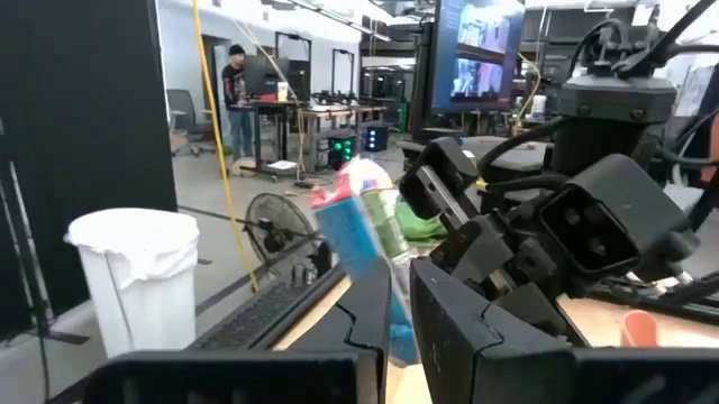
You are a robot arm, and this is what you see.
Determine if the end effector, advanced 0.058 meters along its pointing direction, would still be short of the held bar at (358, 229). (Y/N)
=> N
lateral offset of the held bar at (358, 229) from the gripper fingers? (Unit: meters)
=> left: 0.012 meters
